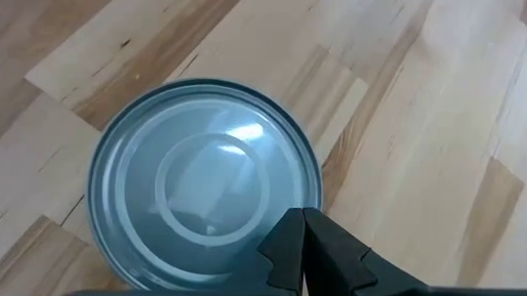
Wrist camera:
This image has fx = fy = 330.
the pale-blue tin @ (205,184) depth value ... 0.118 m.
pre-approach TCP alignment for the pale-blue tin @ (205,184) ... Left: 0.035 m / up: 0.009 m.
